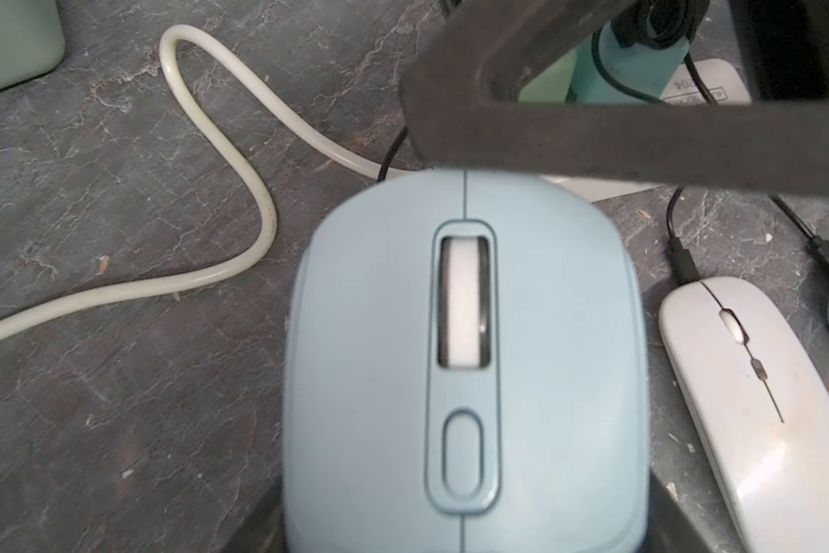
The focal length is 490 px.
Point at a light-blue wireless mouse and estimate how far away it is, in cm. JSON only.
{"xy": [465, 356], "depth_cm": 6.9}
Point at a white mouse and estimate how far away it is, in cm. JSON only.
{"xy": [764, 414], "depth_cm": 19.3}
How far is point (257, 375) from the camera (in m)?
0.212
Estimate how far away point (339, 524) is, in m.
0.067
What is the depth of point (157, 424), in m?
0.203
